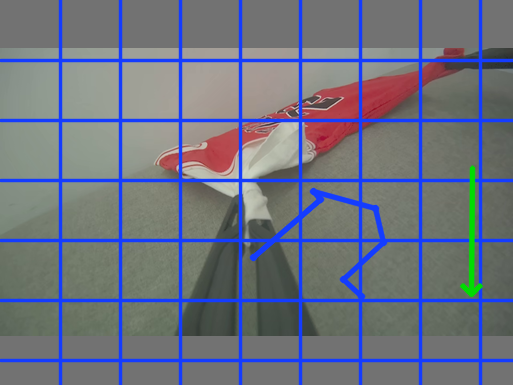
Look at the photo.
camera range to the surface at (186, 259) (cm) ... 16.4
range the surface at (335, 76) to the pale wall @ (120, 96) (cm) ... 55.8
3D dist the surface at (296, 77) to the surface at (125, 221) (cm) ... 50.9
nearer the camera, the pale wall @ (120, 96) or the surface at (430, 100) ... surface at (430, 100)
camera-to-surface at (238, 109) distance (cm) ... 49.0
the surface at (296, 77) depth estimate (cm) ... 51.3
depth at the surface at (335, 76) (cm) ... 57.6
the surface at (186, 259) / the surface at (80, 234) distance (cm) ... 14.0
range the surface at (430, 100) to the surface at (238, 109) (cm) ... 37.5
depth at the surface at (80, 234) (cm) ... 20.6
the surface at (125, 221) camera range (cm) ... 20.7
